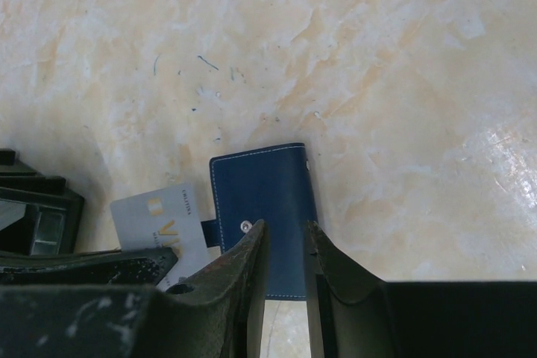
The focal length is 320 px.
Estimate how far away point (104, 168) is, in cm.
30.6
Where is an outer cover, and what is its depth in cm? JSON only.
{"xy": [261, 179], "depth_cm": 22.0}
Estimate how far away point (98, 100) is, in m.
0.306
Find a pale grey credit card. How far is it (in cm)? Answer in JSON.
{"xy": [156, 215], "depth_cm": 21.6}
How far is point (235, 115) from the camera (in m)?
0.249
